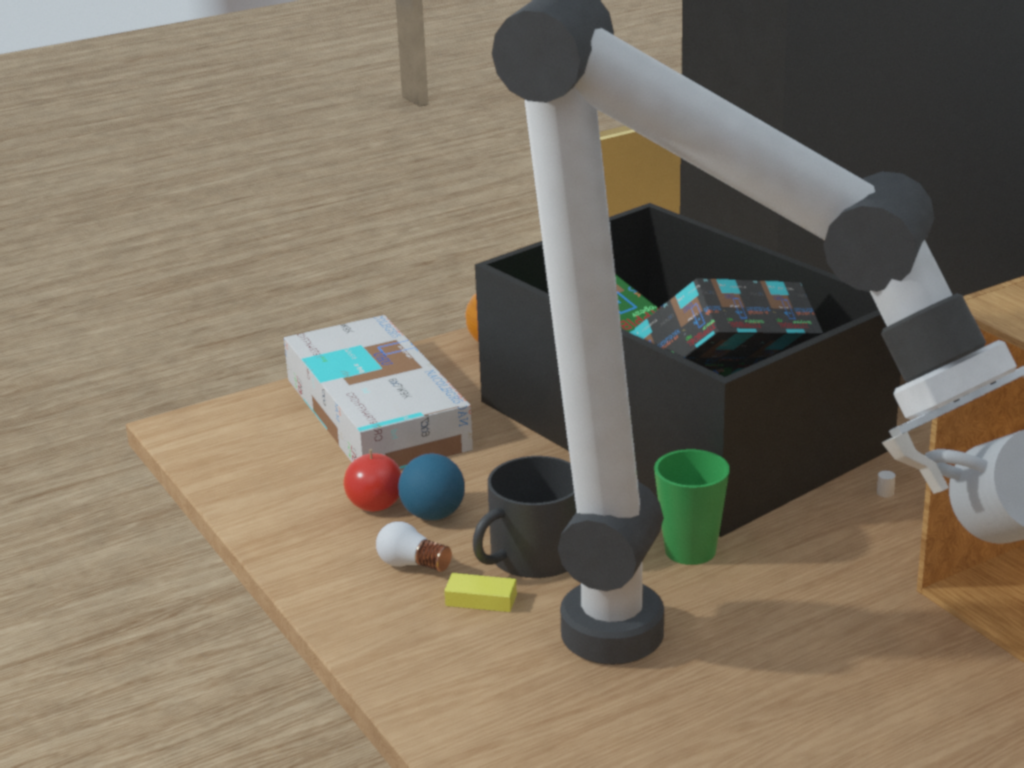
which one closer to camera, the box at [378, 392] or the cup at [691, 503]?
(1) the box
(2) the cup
(2)
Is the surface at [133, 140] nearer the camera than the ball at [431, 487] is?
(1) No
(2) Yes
(1)
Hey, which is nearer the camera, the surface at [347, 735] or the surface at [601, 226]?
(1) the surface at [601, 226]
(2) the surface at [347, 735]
(1)
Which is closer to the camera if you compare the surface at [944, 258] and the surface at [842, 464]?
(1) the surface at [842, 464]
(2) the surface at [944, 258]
(1)
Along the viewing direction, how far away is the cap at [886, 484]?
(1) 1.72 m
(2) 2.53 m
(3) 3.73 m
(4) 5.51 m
(1)
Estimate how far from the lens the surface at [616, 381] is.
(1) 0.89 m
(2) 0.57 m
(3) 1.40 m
(3)
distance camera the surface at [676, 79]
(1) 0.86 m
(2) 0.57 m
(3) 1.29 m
(3)
